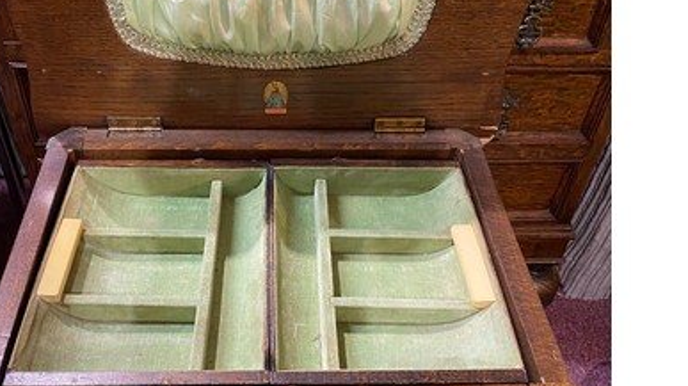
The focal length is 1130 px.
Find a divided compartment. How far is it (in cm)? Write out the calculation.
Pixel: (152, 274)
Edge pixels: (18, 337), (265, 223)
Size in the image = √((265 - 18)² + (337 - 223)²) = 272 px
Real size ≈ 20.4 cm
Depth = focal length × real size / size in the image = 1130 × 20.4 / 272 = 84.8 cm
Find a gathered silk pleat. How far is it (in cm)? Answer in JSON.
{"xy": [271, 0], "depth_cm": 80.5}
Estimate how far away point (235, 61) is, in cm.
84.6
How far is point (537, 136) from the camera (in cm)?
106.8
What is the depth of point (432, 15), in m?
0.83
